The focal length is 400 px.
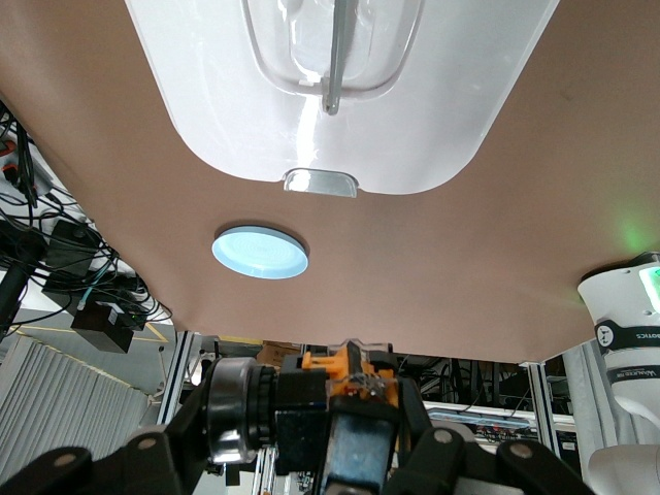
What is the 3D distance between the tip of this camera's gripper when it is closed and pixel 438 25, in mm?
208

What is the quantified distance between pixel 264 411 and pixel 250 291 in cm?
86.2

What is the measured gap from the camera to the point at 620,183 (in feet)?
1.740

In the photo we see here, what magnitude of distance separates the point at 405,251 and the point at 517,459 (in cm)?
64.3

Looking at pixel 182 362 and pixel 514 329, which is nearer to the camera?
pixel 514 329

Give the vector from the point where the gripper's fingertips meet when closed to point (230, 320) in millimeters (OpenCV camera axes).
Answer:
(-290, 150, 1014)

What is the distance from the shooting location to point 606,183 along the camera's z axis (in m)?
0.533

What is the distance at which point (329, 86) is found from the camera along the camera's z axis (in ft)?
0.773

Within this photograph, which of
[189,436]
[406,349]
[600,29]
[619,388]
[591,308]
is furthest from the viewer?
[406,349]

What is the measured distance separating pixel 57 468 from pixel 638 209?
2.318ft

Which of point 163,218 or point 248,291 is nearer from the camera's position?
point 163,218

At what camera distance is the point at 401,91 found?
0.854 ft

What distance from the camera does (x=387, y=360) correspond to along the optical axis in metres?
0.142

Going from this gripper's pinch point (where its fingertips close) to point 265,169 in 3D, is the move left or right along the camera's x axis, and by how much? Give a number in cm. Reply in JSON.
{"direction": "left", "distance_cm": 4.5}

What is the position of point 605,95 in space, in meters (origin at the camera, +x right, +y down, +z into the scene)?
(0.290, -0.163, 0.419)

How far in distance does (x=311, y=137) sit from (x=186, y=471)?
0.774 feet

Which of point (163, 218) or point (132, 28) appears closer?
point (132, 28)

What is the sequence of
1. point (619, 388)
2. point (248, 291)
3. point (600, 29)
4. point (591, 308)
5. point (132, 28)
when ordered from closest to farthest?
point (600, 29)
point (132, 28)
point (619, 388)
point (591, 308)
point (248, 291)

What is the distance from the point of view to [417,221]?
64.8cm

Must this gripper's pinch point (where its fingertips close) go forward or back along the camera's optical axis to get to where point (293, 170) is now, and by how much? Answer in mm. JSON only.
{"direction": "forward", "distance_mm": 167}

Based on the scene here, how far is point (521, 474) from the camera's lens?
0.093m

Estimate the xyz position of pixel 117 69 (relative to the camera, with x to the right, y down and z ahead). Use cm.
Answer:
(-24.3, -20.3, 44.6)

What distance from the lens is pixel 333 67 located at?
22.4 cm

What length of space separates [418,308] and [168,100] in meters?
0.794

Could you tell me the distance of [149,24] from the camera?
0.238 m

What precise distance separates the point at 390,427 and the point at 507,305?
0.865 m

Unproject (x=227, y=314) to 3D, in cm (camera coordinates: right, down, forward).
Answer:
(-29.8, 18.5, 113.4)
